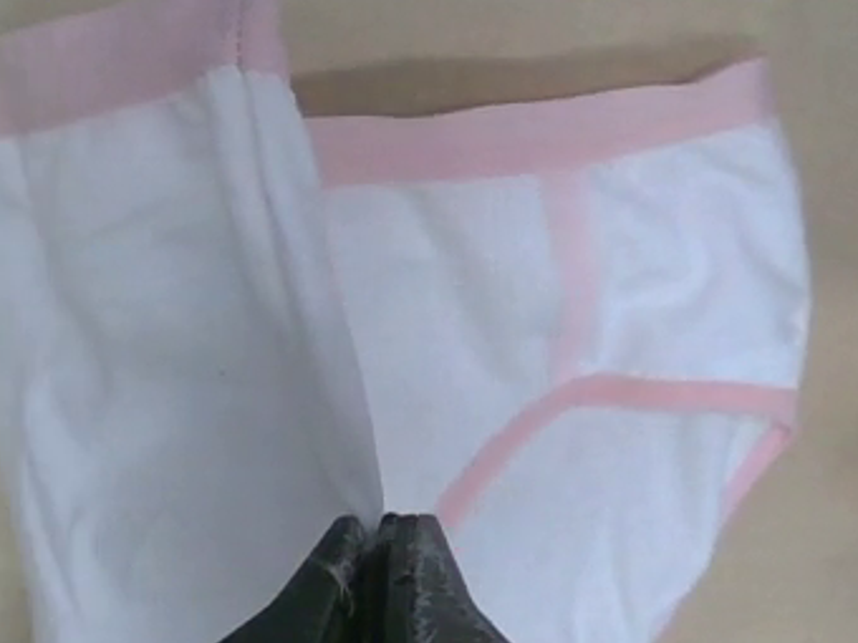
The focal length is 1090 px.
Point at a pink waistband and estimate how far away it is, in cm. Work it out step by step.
Position in the image: (66, 69)
Edge pixels: (114, 8), (135, 104)
Apparent span = √((135 - 114)² + (104 - 8)²) = 98 px
Physical span ≈ 1.6 cm
Depth = focal length × physical span / apparent span = 1090 × 1.6 / 98 = 17.8 cm
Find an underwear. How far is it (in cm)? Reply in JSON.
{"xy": [452, 313], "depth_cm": 26.1}
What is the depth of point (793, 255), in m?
0.290
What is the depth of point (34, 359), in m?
0.199
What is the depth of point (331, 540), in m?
0.133
